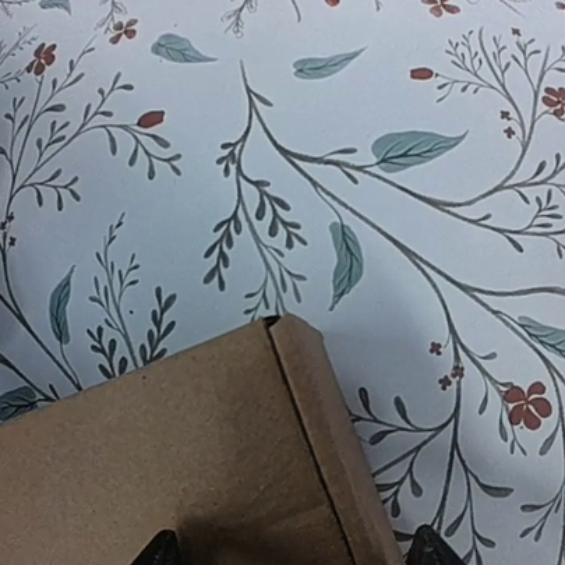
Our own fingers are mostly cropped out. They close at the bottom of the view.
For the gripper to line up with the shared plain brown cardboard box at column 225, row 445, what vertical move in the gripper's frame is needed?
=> Just 23 mm up.
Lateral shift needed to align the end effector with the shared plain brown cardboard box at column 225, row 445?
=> My estimate is 14 mm left.
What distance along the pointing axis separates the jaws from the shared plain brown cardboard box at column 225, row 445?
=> About 10 mm.
